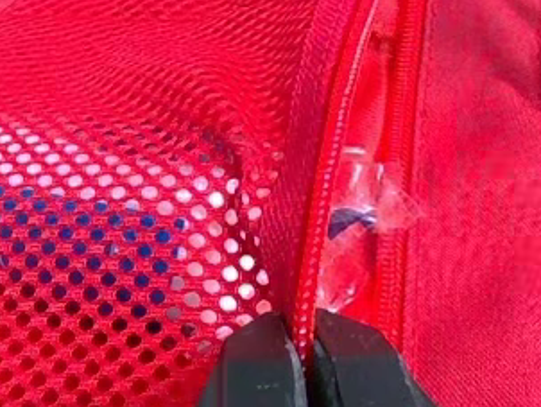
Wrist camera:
Prompt: How far into the scene is point (486, 29), counting from the camera?
Response: About 19.7 centimetres.

Prompt: How far into the scene is point (518, 106), counting from the camera?
Response: About 17.9 centimetres.

Prompt: How far into the scene is point (178, 327), counting from the camera?
Response: About 10.5 centimetres.

Prompt: How far into the scene is point (264, 180), counting from the camera?
Response: About 11.9 centimetres.

